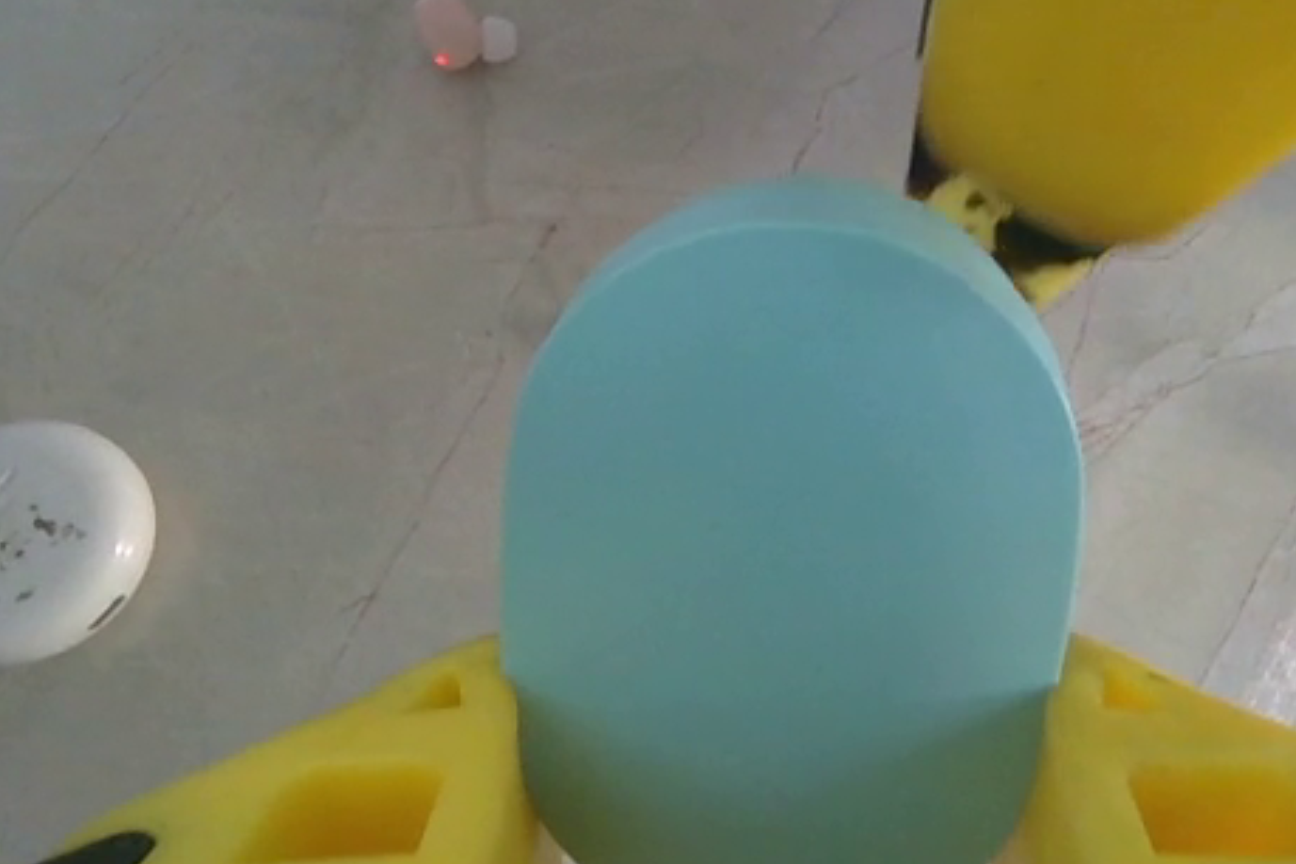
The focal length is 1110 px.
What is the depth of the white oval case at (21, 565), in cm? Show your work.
Physical size ≈ 4.9 cm
Endpoints: (21, 422), (21, 662)
Apparent size = 662 − 422 = 240 px
Distance = focal length × physical size / apparent size = 1110 × 4.9 / 240 = 22.7 cm
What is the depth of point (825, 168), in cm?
29.0
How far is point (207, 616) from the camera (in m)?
0.236
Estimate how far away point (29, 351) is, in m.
0.255
